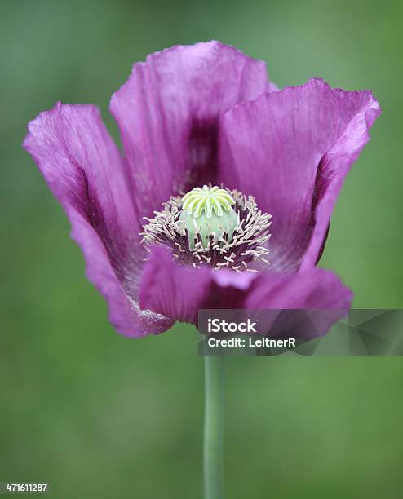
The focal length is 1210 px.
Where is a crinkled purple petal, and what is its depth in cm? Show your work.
Position in the image: (95, 207)
Edge pixels: (56, 104), (143, 334)
Size in pixels = sqrt((143 - 56)^2 + (334 - 104)^2) = 246 px
Physical size ≈ 6.3 cm
Distance from the camera = focal length * physical size / size in pixels = 1210 * 6.3 / 246 = 31.0 cm
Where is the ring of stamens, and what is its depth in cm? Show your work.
Position in the image: (214, 248)
Edge pixels: (141, 233), (268, 238)
Size in pixels = sqrt((268 - 141)^2 + (238 - 233)^2) = 127 px
Physical size ≈ 3.6 cm
Distance from the camera = focal length * physical size / size in pixels = 1210 * 3.6 / 127 = 34.3 cm
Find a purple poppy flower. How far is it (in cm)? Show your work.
Position in the image: (188, 154)
Edge pixels: (63, 203), (349, 166)
Size in pixels = sqrt((349 - 63)^2 + (203 - 166)^2) = 288 px
Physical size ≈ 7.9 cm
Distance from the camera = focal length * physical size / size in pixels = 1210 * 7.9 / 288 = 33.2 cm
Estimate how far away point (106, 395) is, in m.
0.421
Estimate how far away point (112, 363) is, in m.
0.428
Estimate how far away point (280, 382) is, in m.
0.428
